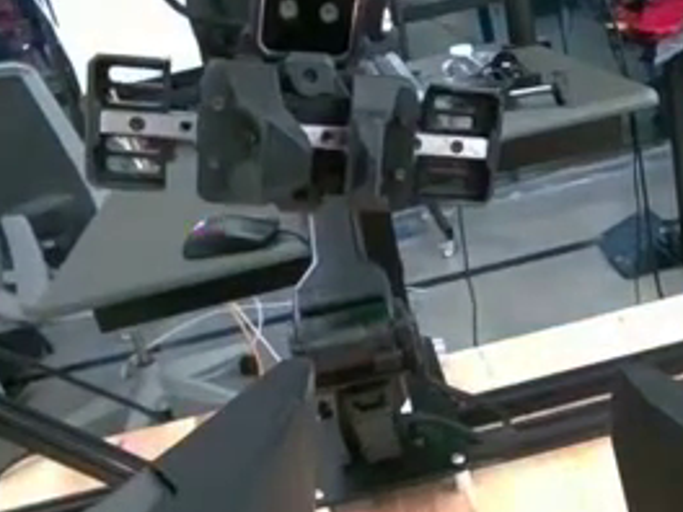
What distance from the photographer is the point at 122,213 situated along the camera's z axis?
1.313 m

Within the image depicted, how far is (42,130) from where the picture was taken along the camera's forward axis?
2010 millimetres

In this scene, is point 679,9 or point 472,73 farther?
point 679,9

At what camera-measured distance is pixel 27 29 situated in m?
3.401

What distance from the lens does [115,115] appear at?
37.2 cm

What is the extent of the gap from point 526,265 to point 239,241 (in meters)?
2.119

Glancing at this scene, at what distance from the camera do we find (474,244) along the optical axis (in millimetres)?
3273

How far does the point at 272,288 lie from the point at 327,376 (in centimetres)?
43.8

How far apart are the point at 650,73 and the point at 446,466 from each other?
239.4cm

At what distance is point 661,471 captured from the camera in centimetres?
8.7

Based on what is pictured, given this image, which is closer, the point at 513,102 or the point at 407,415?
the point at 407,415

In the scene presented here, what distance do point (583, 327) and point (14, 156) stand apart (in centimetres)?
169.3

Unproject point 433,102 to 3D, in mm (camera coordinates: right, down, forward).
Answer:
(44, -73, 396)

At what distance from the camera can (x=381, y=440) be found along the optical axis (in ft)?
2.059

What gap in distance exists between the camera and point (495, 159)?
398 mm

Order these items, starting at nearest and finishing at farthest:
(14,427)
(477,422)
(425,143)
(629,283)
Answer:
(425,143) → (14,427) → (477,422) → (629,283)

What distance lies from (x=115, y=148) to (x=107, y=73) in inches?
1.28

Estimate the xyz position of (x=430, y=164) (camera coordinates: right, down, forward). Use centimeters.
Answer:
(4.4, -4.4, 40.1)

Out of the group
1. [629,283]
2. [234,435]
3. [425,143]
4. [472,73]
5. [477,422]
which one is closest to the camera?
[234,435]

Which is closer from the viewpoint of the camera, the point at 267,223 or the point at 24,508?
the point at 24,508

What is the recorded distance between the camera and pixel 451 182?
40.4 cm

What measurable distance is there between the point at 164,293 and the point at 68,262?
0.700 feet

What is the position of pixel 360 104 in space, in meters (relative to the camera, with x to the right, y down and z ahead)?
(0.009, -0.065, 0.358)
